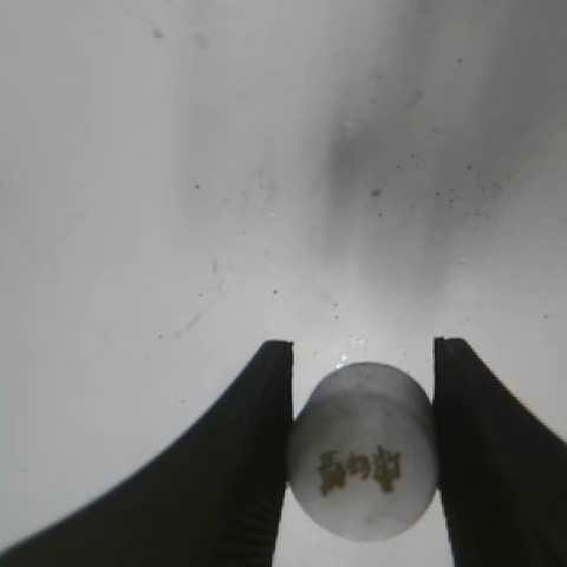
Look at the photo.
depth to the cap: 104 mm.
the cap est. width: 27 mm.
